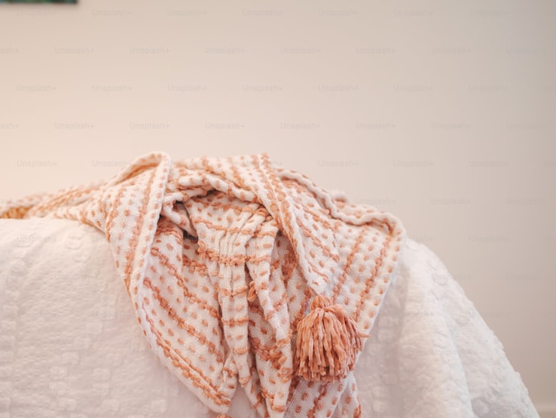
To fit around the tassel at column 326, row 342, the fingers should spread 3.5 inches.
